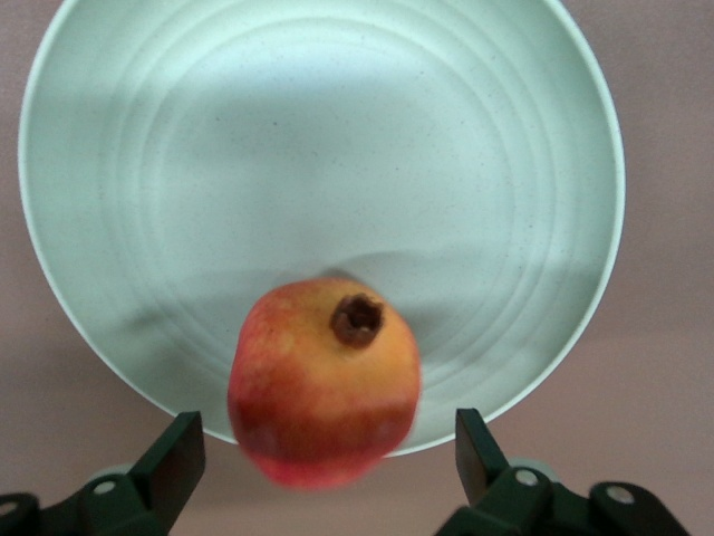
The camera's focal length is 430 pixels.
<question>Can you estimate how wide the round red apple located at (322, 380) actually is?</question>
<answer>7.6 centimeters</answer>
